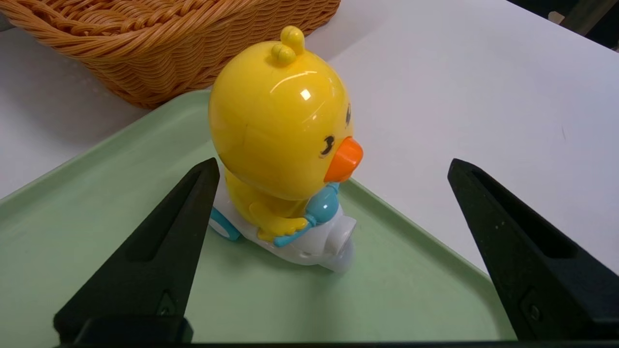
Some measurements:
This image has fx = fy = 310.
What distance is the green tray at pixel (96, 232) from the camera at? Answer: approximately 0.179 m
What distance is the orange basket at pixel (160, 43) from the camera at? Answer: approximately 0.156 m
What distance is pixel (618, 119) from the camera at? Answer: approximately 0.300 m
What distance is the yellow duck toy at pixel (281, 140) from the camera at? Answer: approximately 0.098 m
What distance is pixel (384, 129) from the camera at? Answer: approximately 0.255 m
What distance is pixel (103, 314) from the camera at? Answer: approximately 0.061 m
